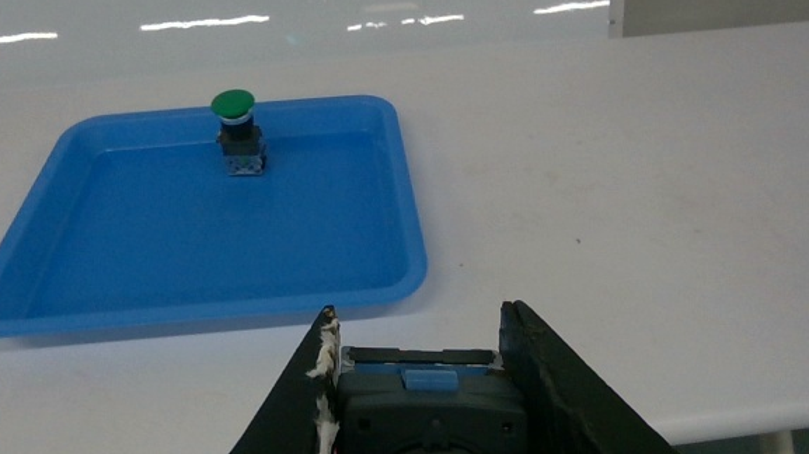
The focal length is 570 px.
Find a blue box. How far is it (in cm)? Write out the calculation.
Pixel: (198, 290)
Opposite edges: (6, 234), (413, 193)
Span in pixels = sqrt((413 - 6)^2 + (234 - 193)^2) = 409 px
Real span ≈ 33.2 cm
Distance = focal length * real span / span in pixels = 570 * 33.2 / 409 = 46.3 cm
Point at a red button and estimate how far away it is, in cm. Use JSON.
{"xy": [433, 418], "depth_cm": 8.1}
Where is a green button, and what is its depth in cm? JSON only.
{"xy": [236, 124], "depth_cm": 49.6}
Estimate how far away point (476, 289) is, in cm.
43.4
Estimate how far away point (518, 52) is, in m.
0.71
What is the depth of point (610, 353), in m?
0.39
